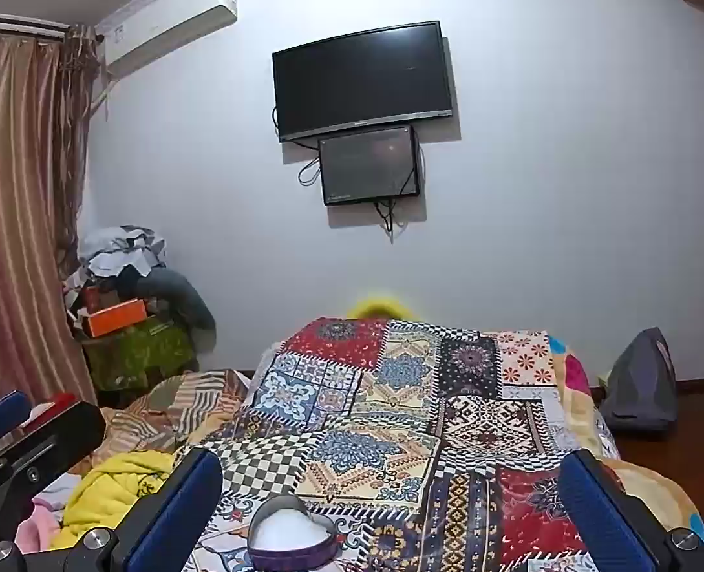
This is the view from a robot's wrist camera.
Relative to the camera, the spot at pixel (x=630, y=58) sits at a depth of one hundred twenty-one centimetres.
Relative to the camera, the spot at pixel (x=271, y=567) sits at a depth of thirty-four centimetres.
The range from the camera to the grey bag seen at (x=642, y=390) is one hundred twenty centimetres.
